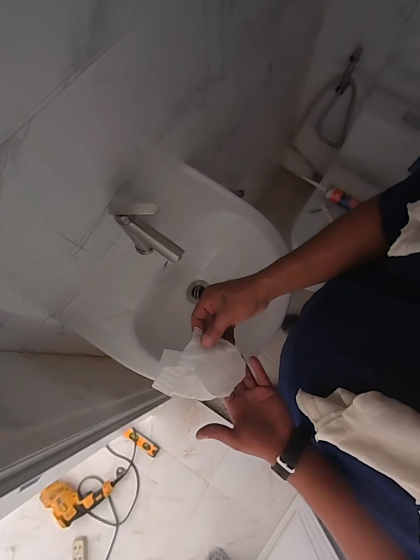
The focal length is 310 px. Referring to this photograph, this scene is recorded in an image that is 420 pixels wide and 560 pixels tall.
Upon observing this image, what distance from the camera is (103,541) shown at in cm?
132.1

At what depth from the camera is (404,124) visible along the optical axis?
959 millimetres

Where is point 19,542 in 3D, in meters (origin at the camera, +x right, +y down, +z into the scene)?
(-0.732, 1.030, 1.376)

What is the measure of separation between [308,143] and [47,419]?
1519mm

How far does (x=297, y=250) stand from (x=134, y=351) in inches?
14.30

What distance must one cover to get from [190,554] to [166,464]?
1.100ft

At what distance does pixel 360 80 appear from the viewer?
1.050m

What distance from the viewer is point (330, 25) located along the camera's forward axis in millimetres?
885

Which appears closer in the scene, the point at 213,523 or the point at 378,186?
the point at 378,186

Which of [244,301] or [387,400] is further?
[244,301]

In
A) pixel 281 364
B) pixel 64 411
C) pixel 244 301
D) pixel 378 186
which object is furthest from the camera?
pixel 378 186

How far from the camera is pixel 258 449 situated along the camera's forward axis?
0.437 m

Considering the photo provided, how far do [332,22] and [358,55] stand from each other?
0.161m

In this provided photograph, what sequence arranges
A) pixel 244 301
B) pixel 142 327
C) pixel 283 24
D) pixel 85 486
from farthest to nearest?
pixel 85 486 → pixel 283 24 → pixel 142 327 → pixel 244 301

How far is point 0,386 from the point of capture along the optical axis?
0.445 metres

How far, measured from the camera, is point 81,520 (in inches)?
52.60

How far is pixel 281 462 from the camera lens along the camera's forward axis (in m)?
0.427

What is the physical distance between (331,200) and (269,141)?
1.937 ft

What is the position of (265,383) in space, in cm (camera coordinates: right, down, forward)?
(9.6, 16.5, 49.8)

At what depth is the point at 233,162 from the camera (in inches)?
65.01

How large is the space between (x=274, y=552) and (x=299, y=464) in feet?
3.730

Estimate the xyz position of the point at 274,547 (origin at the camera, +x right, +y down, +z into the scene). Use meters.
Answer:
(0.270, 1.048, 1.241)
